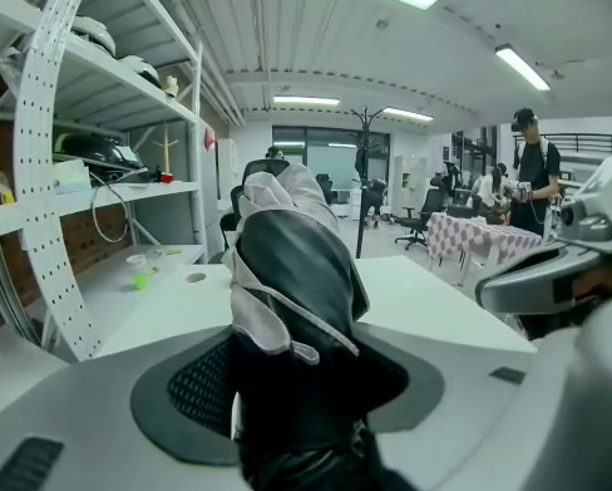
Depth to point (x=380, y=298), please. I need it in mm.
I'd estimate 441 mm.
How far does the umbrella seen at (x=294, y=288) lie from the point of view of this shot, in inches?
Roughly 3.8 in.
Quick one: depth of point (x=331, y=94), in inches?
It's about 124.0 in away.
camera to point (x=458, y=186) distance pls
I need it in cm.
That's 482.2 cm.
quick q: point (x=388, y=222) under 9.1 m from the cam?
Yes
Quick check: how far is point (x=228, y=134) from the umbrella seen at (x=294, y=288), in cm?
It's about 503.9 cm.
